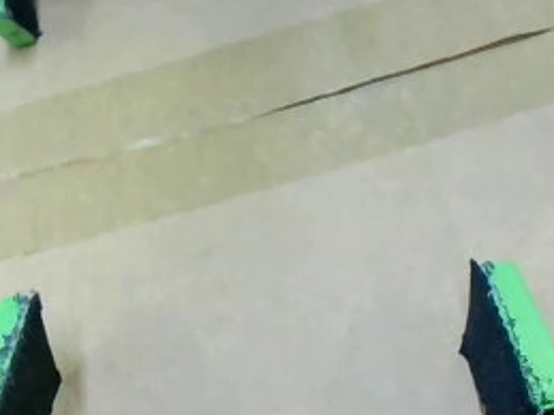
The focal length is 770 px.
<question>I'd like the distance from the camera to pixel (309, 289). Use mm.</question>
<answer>169 millimeters</answer>
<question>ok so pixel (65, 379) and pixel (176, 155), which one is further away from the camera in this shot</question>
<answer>pixel (176, 155)</answer>
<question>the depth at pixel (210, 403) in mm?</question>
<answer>160 millimeters</answer>
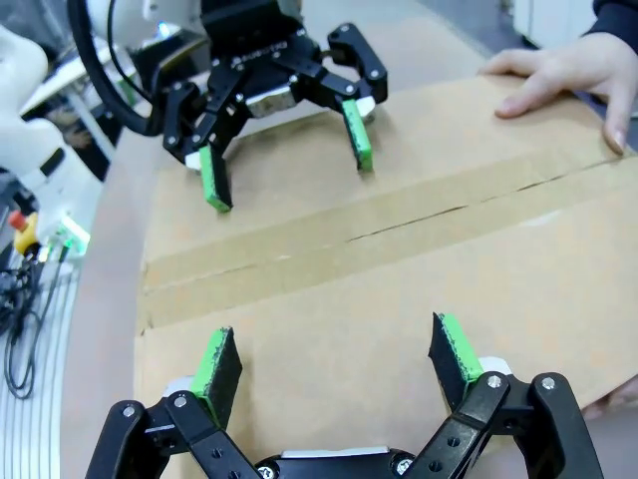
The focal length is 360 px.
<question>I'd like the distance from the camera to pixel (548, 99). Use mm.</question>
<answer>224 millimeters</answer>
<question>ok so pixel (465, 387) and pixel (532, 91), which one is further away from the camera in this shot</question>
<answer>pixel (532, 91)</answer>
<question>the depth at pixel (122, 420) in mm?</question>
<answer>87 millimeters</answer>
